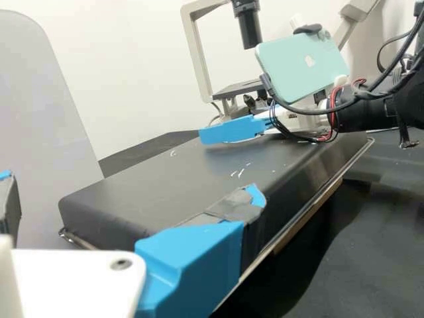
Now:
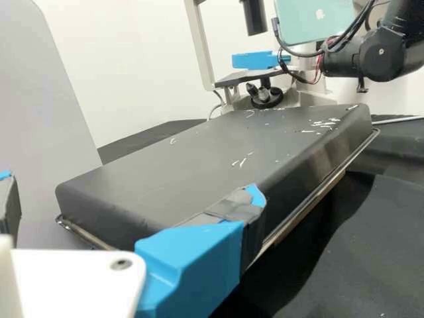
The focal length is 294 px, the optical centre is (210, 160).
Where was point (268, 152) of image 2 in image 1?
[266, 163]
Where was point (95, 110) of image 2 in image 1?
[96, 123]
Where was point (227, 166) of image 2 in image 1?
[226, 177]
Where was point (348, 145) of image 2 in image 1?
[343, 154]
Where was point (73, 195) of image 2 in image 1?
[76, 208]
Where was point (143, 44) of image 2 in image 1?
[142, 58]
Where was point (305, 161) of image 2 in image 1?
[301, 171]
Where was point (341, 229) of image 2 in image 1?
[339, 237]
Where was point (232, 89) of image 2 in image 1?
[229, 101]
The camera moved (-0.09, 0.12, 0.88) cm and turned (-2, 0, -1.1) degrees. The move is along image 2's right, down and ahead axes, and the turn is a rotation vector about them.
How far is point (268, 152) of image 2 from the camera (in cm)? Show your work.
In image 1: (266, 163)
Lens distortion: small
With the camera's turn undone = (266, 163) rotated by (2, 0, 1.1) degrees = (266, 154)
Shift in x = 266 - 268 = -2 px, too small to triangulate
Depth ~ 30.4 cm
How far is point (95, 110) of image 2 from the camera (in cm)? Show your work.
In image 1: (96, 123)
Lens distortion: small
With the camera's turn undone = (96, 123) rotated by (2, 0, 1.1) degrees = (96, 110)
Shift in x = 96 - 95 = 1 px, too small to triangulate
Depth ~ 96.2 cm
